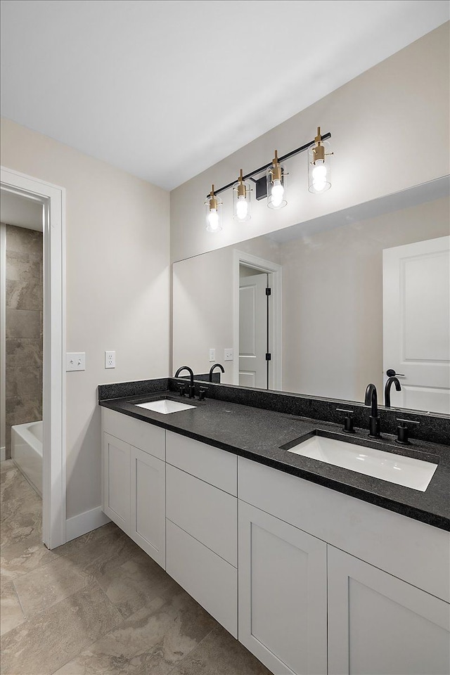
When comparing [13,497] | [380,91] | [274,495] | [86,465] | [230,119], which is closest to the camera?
[274,495]

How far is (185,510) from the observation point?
1.42m

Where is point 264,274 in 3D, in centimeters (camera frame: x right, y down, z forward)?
(23, -36, 190)

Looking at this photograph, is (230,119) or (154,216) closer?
(230,119)

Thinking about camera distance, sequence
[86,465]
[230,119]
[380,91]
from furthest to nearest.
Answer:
[86,465] → [230,119] → [380,91]

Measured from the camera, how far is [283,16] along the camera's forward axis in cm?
121

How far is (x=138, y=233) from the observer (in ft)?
7.71

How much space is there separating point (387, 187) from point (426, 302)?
51cm

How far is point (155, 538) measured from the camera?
162 cm

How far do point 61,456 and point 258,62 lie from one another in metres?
2.24

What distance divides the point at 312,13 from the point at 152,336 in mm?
1891

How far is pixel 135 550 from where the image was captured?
6.32 ft

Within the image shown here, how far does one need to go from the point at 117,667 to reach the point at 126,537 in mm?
840

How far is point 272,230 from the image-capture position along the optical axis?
1.84m

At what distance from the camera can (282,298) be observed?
181 centimetres

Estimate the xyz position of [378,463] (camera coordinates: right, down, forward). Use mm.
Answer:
(547, 447, 1186)

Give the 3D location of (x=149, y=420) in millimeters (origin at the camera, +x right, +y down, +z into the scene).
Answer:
(-369, 407, 1626)

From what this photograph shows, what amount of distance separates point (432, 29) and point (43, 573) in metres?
2.99

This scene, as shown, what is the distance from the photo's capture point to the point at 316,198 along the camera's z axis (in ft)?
5.41

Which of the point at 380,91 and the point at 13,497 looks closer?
the point at 380,91

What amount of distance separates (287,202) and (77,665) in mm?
2207

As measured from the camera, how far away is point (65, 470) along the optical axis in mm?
1985

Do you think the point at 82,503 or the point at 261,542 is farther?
the point at 82,503
